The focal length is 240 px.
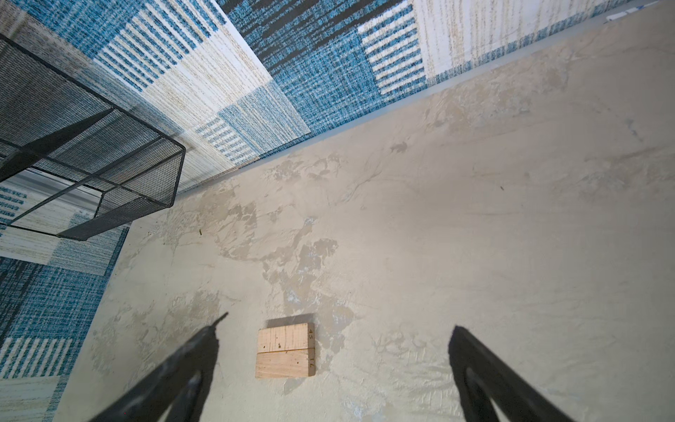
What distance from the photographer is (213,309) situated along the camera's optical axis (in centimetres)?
37.6

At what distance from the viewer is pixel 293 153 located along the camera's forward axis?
43.7 centimetres

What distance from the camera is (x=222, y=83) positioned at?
376 mm

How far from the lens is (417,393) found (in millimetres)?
215

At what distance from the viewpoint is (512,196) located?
0.24 metres

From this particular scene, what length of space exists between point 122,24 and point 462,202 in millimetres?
473

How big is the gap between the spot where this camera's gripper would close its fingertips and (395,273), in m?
0.19

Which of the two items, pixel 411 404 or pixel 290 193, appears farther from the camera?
pixel 290 193

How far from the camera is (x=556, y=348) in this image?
0.19m

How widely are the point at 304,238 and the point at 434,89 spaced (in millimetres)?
284

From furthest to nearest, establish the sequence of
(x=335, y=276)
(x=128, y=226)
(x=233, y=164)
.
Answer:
(x=128, y=226)
(x=233, y=164)
(x=335, y=276)

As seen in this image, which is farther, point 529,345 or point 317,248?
point 317,248

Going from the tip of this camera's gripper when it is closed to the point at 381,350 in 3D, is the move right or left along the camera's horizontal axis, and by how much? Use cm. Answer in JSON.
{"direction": "right", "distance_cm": 5.0}

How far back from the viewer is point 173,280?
1.504 ft

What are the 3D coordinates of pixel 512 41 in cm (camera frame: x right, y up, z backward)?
(24.1, 21.0, -32.0)

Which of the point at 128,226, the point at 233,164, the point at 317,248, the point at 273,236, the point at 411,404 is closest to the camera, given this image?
the point at 411,404

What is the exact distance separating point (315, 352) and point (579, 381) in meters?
0.23

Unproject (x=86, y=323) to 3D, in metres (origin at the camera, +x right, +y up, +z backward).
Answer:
(-0.618, -0.269, -0.593)

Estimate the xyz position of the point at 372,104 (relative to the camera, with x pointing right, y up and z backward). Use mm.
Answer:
(65, 164, -405)

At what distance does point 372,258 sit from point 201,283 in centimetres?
31.0

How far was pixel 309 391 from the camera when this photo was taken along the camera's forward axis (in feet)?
0.85

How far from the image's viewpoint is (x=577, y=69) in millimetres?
262

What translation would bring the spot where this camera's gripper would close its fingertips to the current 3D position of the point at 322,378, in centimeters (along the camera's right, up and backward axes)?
(-1.1, -12.3, -16.5)

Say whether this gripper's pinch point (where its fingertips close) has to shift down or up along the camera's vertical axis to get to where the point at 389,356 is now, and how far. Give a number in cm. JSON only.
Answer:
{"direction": "down", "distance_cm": 8.8}

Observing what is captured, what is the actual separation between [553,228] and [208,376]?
11.07 inches

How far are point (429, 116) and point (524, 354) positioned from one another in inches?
10.50

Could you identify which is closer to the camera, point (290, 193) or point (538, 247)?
point (538, 247)
